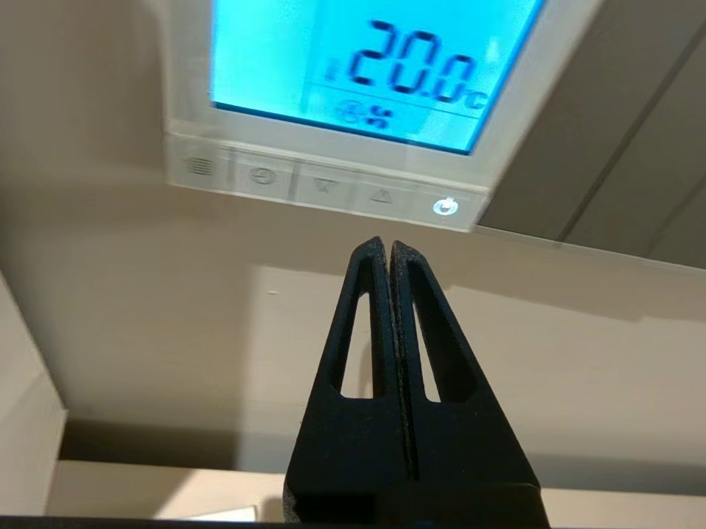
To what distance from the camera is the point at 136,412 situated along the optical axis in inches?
9.80

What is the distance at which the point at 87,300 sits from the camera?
0.18 meters

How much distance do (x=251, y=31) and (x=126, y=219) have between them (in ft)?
0.27

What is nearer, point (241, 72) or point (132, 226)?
point (241, 72)

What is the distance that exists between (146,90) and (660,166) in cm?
13.7

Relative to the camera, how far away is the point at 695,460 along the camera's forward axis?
0.33 metres

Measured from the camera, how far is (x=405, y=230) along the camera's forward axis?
0.529ft

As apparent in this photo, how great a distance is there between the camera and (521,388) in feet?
0.80

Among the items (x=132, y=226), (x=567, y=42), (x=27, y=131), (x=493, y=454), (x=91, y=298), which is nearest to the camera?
(x=493, y=454)

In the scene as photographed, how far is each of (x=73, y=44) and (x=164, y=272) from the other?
0.08 metres

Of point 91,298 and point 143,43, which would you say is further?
point 91,298

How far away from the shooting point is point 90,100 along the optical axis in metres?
0.12

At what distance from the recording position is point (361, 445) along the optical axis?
0.07 meters

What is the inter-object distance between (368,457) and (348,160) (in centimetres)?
7.5

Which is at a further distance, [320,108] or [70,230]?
[70,230]

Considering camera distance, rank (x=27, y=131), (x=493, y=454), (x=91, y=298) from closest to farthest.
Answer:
(x=493, y=454) → (x=27, y=131) → (x=91, y=298)

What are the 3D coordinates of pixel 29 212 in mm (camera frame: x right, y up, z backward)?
(-103, 17, -151)

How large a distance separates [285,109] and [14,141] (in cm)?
8.2

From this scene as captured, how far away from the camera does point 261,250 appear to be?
0.17 meters

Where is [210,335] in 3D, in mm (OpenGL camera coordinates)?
(-60, -30, -202)

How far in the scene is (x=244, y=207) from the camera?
152mm

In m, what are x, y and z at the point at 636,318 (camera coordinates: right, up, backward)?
(0.120, -0.023, -0.202)

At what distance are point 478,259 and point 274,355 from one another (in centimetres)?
10.0
